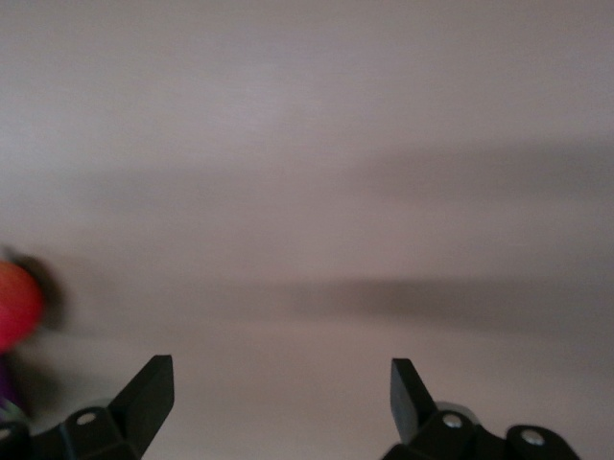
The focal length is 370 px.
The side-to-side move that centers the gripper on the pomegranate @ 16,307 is 22 centimeters left.
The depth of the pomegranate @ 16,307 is 29 centimeters.
